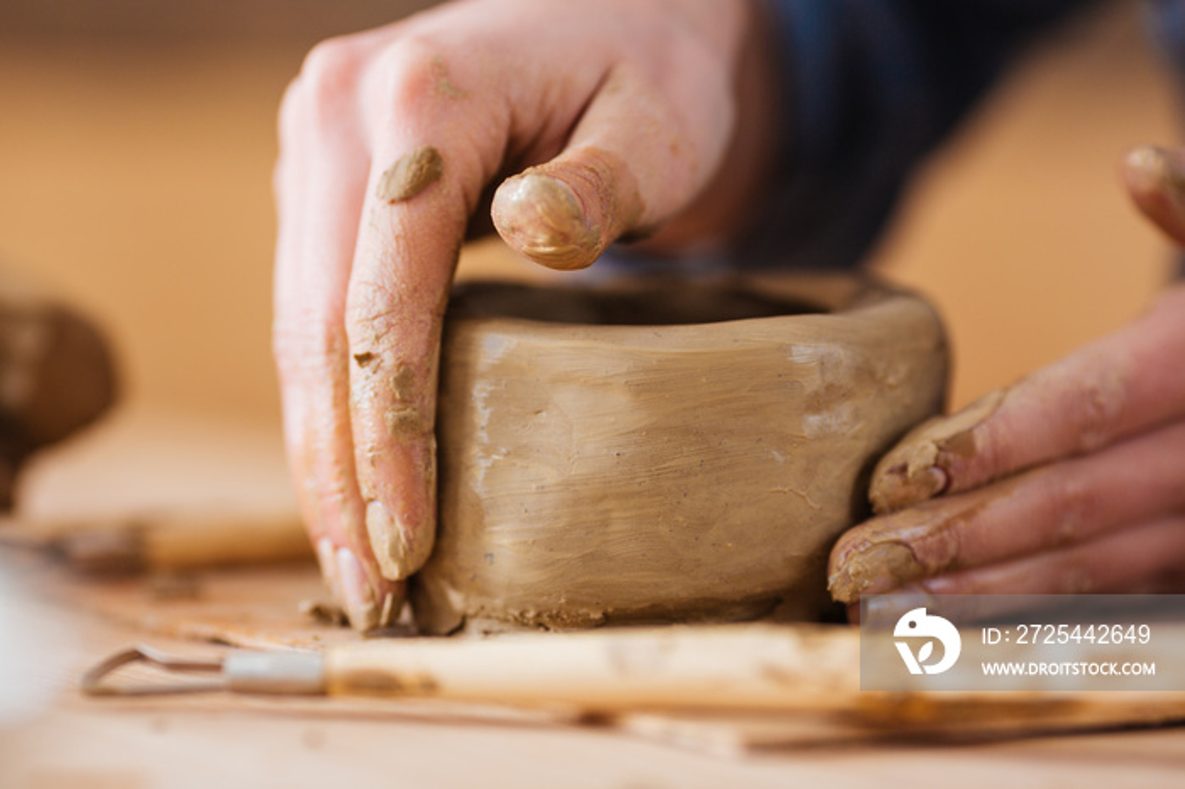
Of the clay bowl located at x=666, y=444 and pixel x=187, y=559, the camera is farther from pixel x=187, y=559.
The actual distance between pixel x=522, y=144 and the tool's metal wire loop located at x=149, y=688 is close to 12.9 cm.
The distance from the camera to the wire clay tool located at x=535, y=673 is 28.3 cm.
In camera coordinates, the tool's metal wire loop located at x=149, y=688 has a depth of 30.6 cm.
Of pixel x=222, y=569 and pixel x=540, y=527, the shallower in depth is pixel x=540, y=527.
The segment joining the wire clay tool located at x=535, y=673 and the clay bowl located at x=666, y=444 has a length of 5.3 cm.
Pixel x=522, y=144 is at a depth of 35.0 cm.
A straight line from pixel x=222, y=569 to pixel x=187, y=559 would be 0.9 cm long.
